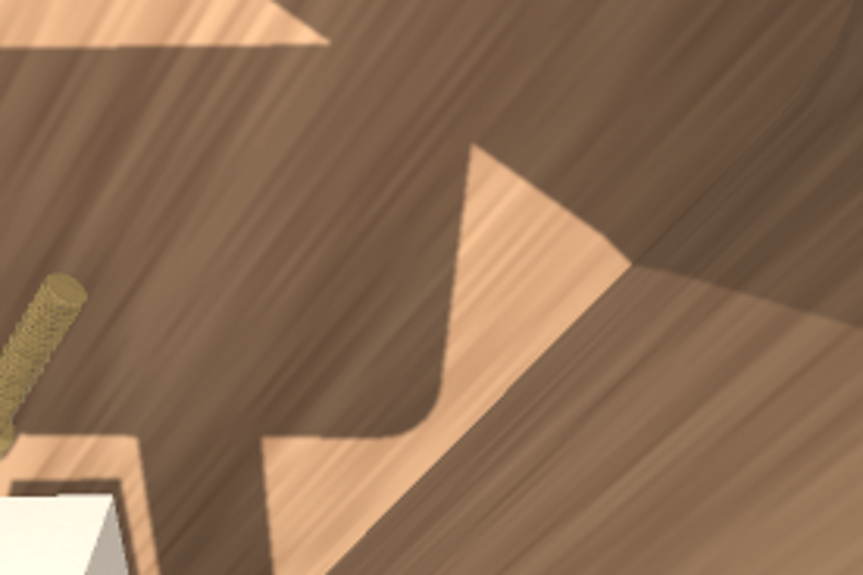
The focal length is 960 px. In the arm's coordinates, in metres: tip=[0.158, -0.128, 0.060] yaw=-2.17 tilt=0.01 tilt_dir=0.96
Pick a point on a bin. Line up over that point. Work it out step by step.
Bin: pixel (395, 248)
Where the gripper would land: (474, 490)
Error right in the picture ~ -0.011 m
Error up in the picture ~ 0.037 m
Picture right, in the arm's axes = (cos(yaw), sin(yaw)) = (cos(-2.17), sin(-2.17)) = (-0.564, -0.826)
Picture up, in the arm's axes = (-sin(yaw), cos(yaw)) = (0.826, -0.564)
Move = error right * picture right + error up * picture up = -0.011 * (-0.564, -0.826) + 0.037 * (0.826, -0.564) = (0.037, -0.012) m
New position = tip + move = (0.158, -0.128) + (0.037, -0.012) = (0.195, -0.140) m
Length of the move = sqrt(0.037**2 + (-0.012)**2) = 0.039 m
Lined up already (within 0.02 m)? 0.039 >= 0.02, so no
